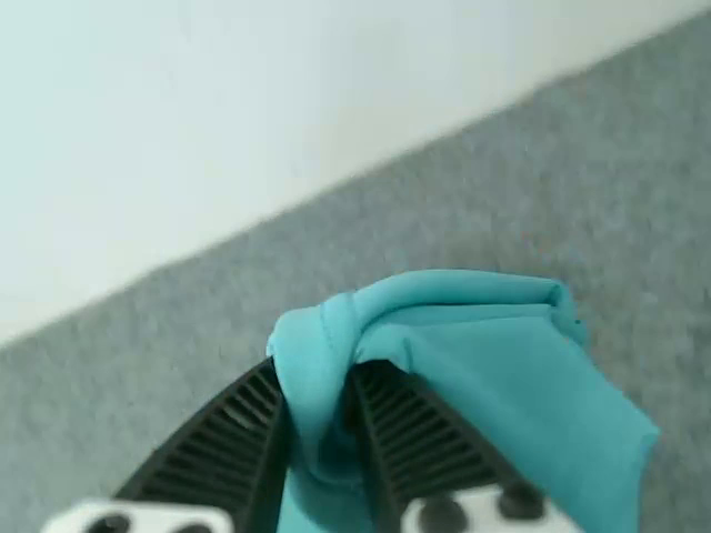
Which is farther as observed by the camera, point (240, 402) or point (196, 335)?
point (196, 335)

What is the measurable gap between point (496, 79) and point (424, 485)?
0.447 meters

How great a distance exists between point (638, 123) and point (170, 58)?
37.7 cm

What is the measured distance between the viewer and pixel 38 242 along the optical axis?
0.441 meters

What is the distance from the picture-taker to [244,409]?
10.5cm

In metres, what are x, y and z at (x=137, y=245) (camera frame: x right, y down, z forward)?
(-0.201, -0.020, 0.468)

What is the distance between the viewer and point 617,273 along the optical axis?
35.8cm

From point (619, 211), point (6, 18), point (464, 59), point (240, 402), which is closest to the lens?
point (240, 402)

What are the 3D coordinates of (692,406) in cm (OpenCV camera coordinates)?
(20.3, 8.3, 30.0)

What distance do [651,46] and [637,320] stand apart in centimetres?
29.6

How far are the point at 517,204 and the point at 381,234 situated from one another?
11.4 centimetres

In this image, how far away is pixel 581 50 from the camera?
469 millimetres

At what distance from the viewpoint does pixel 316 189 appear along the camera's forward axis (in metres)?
0.479

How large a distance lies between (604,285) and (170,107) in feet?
1.121

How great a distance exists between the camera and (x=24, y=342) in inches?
18.24

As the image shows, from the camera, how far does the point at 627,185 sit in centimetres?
39.6

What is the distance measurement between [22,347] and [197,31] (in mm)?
329

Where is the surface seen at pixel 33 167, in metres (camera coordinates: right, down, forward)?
(-0.241, -0.076, 0.379)

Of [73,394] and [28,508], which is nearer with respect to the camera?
[28,508]

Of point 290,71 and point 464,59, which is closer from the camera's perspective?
point 290,71

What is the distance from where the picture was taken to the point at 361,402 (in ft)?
0.357

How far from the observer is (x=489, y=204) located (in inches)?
16.51

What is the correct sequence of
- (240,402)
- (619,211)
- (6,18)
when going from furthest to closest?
(619,211), (6,18), (240,402)
